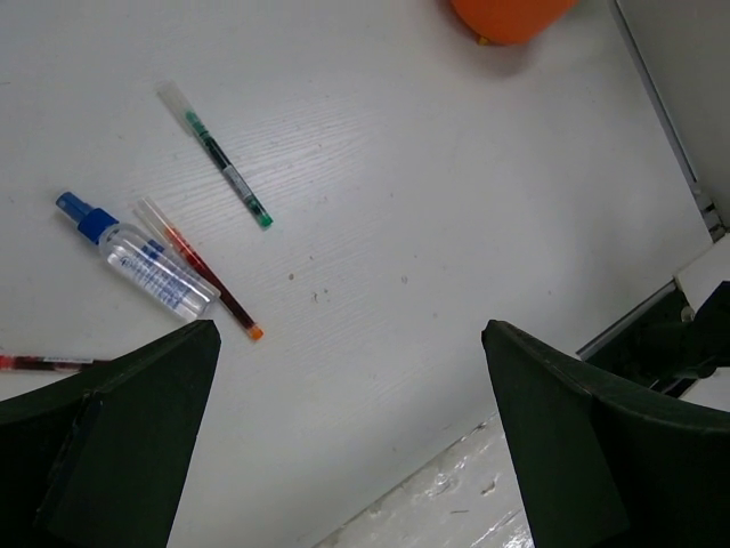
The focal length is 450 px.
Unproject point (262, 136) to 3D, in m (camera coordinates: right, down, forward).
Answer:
(-0.093, -0.127, 0.391)

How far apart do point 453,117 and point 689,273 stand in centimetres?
39.1

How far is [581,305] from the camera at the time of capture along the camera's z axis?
0.512m

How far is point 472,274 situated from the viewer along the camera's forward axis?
1.504ft

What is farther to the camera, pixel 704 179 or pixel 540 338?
pixel 704 179

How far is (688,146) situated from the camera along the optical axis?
66.5 centimetres

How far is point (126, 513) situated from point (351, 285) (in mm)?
316

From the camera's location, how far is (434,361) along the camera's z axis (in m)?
0.428

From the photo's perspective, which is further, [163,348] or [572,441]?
[163,348]

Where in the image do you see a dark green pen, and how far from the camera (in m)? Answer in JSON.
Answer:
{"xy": [224, 171], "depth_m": 0.373}

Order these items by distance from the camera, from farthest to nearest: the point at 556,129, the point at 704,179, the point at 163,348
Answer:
the point at 704,179 > the point at 556,129 > the point at 163,348

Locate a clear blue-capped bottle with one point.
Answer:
(143, 257)

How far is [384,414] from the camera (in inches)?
15.78

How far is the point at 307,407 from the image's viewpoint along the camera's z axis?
0.374 metres

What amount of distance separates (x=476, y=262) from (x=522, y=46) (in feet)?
0.923

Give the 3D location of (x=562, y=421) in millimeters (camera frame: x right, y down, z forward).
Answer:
(41, 29, 93)

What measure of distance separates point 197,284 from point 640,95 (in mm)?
627

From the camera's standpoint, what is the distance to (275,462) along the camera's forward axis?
0.359m

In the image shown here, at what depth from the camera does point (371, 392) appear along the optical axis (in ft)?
1.309
